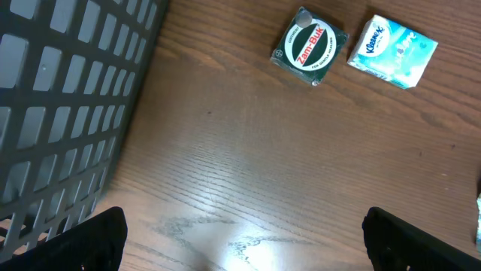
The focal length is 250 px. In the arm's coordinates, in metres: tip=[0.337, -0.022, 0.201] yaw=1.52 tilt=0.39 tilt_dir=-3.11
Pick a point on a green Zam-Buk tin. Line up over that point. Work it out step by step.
Green Zam-Buk tin: at (313, 41)
Going straight down, the gripper lands at: (247, 152)
Gap right in the image ≈ 0.070 m
Gap up in the image ≈ 0.126 m
Image right, in the arm's axes = (cos(yaw), sin(yaw)) = (cos(1.52), sin(1.52)) = (0.051, 0.999)
Image up, in the arm's axes = (-sin(yaw), cos(yaw)) = (-0.999, 0.051)
Move = gap right × image right + gap up × image up = 0.070 × (0.051, 0.999) + 0.126 × (-0.999, 0.051) = (-0.122, 0.076) m
New position = tip + move = (0.337, -0.022) + (-0.122, 0.076) = (0.215, 0.054) m
Distance to move = √((-0.122)² + 0.076²) = 0.144 m
Lined up before moving (within 0.02 m)? 0.144 ≥ 0.02, so no
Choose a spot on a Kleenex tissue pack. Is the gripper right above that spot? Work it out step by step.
Kleenex tissue pack: at (393, 51)
Going straight down, the gripper lands at: (247, 152)
Gap right in the image ≈ 0.154 m
Gap up in the image ≈ 0.115 m
Image right, in the arm's axes = (cos(yaw), sin(yaw)) = (cos(1.52), sin(1.52)) = (0.051, 0.999)
Image up, in the arm's axes = (-sin(yaw), cos(yaw)) = (-0.999, 0.051)
Move = gap right × image right + gap up × image up = 0.154 × (0.051, 0.999) + 0.115 × (-0.999, 0.051) = (-0.107, 0.160) m
New position = tip + move = (0.337, -0.022) + (-0.107, 0.160) = (0.230, 0.138) m
Distance to move = √((-0.107)² + 0.160²) = 0.192 m
Lined up (within 0.02 m)? 0.192 ≥ 0.02, so no
